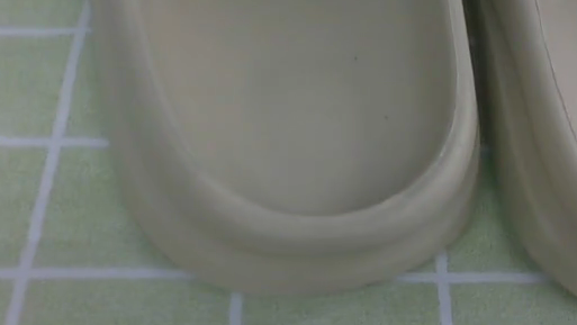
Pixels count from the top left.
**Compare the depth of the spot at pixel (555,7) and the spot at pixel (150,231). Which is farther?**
spot at pixel (555,7)

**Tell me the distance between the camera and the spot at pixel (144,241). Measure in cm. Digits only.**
24.1

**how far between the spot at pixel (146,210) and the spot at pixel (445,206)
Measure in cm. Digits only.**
6.7

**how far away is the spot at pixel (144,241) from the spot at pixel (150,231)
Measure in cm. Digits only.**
0.9

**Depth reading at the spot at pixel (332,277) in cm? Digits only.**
22.0

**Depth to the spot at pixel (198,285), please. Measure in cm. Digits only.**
23.3

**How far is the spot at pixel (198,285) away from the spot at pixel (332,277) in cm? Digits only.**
3.3

